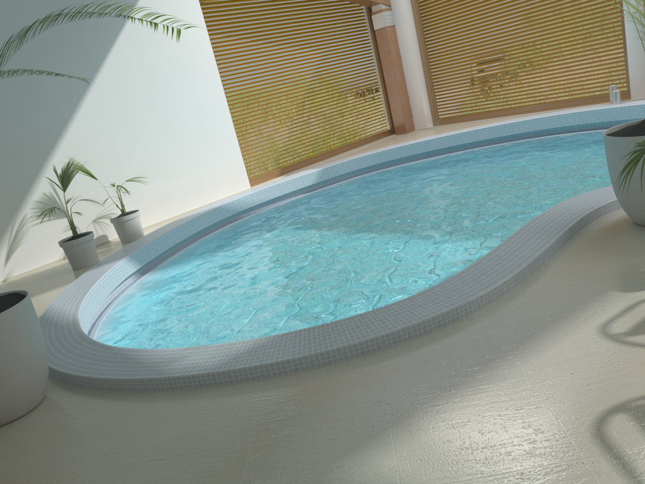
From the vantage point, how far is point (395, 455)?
7.06 feet

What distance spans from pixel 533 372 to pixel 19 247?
22.3ft

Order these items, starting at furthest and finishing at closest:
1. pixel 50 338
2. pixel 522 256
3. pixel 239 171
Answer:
pixel 239 171, pixel 50 338, pixel 522 256

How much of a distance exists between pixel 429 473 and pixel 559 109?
911 cm

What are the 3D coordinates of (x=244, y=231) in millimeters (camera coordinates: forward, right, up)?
(7767, -1090, 145)

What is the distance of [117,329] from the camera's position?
5.10 metres

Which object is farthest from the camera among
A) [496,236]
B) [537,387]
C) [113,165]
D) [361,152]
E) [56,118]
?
[361,152]

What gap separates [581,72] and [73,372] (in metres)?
9.44

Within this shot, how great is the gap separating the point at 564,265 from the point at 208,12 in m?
7.95

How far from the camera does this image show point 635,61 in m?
8.64

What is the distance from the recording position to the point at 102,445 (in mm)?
2741

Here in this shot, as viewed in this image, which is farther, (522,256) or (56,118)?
(56,118)

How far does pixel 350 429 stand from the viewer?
2.38 meters

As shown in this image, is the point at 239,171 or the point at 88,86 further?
the point at 239,171

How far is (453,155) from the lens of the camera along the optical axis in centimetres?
951

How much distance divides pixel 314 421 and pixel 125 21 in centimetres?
735

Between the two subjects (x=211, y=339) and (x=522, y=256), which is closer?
(x=522, y=256)

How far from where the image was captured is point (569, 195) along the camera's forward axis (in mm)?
5761

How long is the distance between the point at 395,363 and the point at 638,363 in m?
1.07

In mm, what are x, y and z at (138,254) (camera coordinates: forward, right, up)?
(6641, -2183, -154)

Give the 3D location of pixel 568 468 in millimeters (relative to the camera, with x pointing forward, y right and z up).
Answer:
(1883, 829, -764)

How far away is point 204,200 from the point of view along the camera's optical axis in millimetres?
9003

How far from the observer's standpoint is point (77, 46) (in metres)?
7.59
